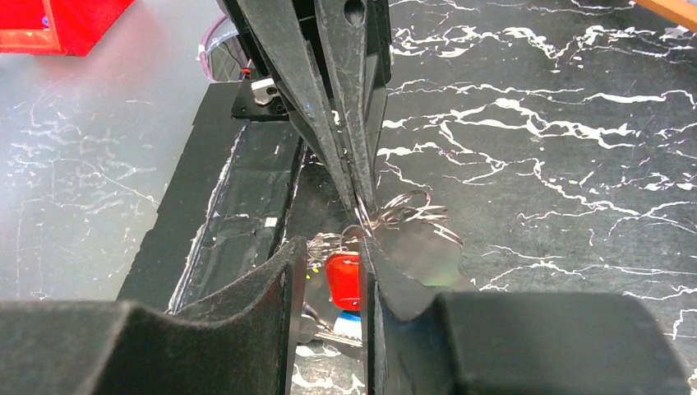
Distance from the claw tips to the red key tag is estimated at 4.5 cm.
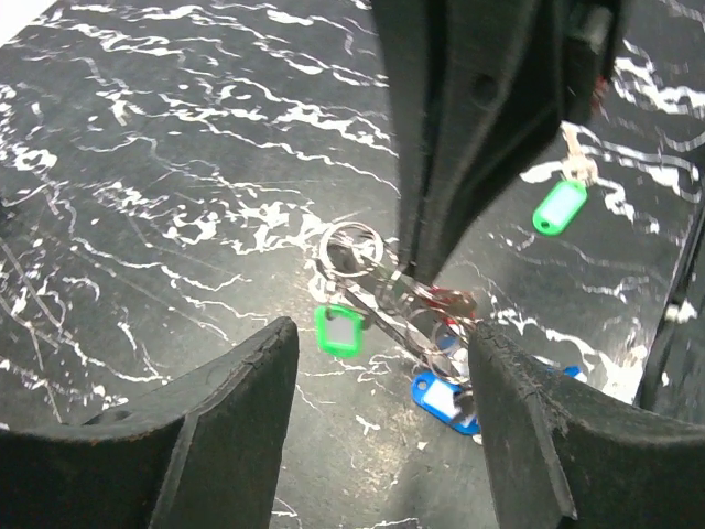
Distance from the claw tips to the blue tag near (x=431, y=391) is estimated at 14.4 cm.
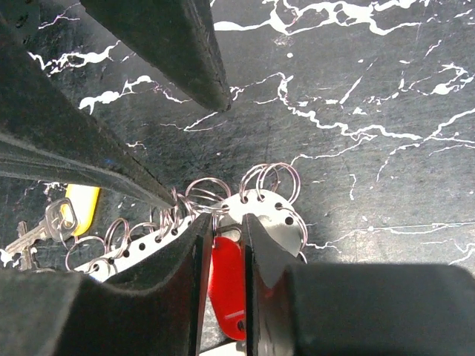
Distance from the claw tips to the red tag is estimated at 3.0 cm.
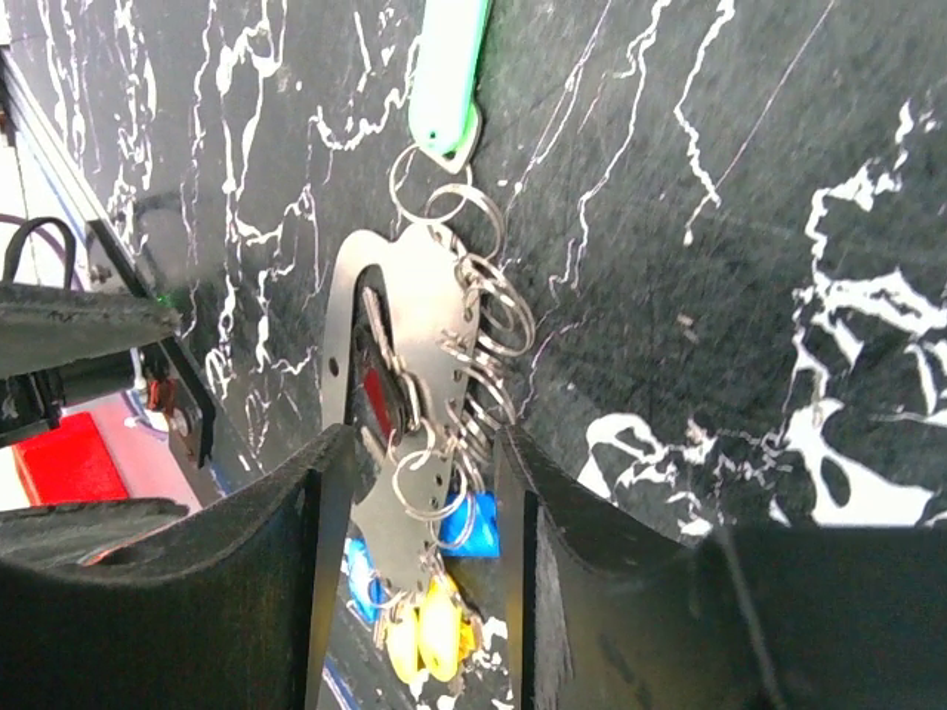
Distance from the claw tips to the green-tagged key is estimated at 8.6 cm.
